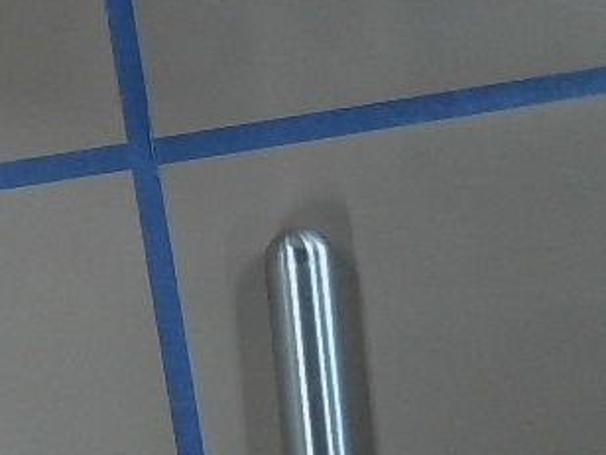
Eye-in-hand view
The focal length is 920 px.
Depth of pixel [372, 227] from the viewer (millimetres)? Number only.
345
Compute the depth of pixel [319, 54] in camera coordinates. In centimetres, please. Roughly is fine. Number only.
34
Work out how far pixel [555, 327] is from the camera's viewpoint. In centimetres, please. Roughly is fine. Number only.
35
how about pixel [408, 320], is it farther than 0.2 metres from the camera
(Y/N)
Y
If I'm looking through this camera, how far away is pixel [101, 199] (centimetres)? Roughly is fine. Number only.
33
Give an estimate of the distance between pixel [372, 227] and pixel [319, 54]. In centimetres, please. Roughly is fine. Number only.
7
